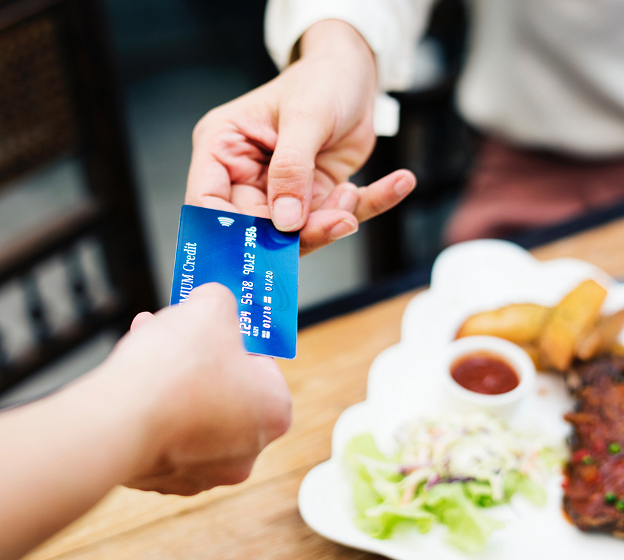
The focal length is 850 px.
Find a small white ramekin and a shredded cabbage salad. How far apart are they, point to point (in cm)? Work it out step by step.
Small white ramekin: pixel (480, 399), depth: about 51.0 cm
Shredded cabbage salad: pixel (447, 477), depth: about 46.9 cm
Offset across the image: about 4.6 cm
Depth offset = 51.0 - 46.9 = 4.1 cm
Total distance = sqrt(offset across the image^2 + depth offset^2) = sqrt(4.6^2 + 4.1^2) = 6.2 cm
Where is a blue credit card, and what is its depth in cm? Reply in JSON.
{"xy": [242, 273], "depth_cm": 43.3}
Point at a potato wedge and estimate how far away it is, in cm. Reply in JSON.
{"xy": [569, 324], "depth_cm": 53.7}
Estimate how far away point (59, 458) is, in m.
0.34
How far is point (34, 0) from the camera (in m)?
0.73
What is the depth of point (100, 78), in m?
0.80
